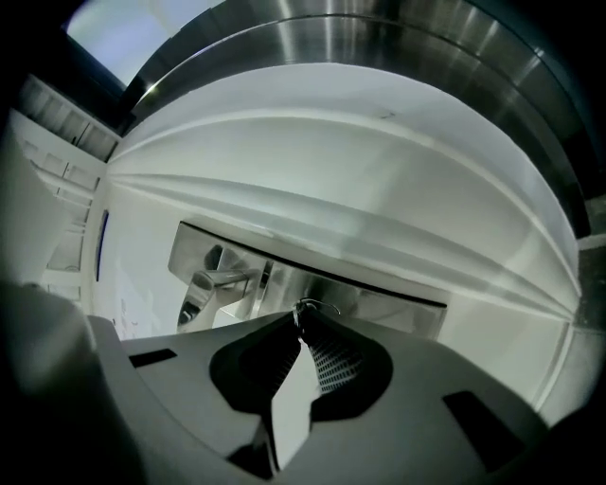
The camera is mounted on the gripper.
What is the distance between the camera and the surface at (320, 180)? Roughly is fine.

97mm

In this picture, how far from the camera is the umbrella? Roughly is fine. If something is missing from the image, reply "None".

None

depth of the handle
Roughly is fine. If something is missing from the image, reply "None".

86mm

Measure the straight-line distance from the surface at (413, 171) to the surface at (215, 163). Roughly is fine.

170mm

Compute the depth of the lock plate near (388, 296) in camera coordinates. Roughly is fine. If something is missing from the image, reply "None".

107mm

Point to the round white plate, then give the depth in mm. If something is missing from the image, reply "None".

None

